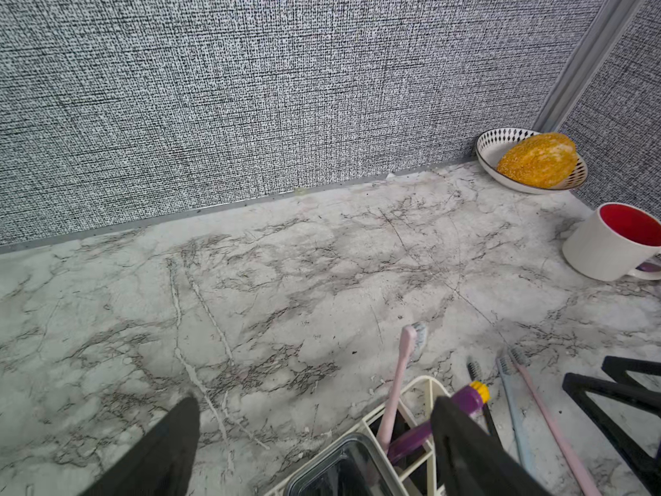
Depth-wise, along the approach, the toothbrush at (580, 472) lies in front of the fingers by 9.5 cm.
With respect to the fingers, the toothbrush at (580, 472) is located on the right.
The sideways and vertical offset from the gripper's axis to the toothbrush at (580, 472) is 27.8 cm to the right and 22.8 cm down.
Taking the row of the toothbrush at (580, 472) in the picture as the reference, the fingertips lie above it.
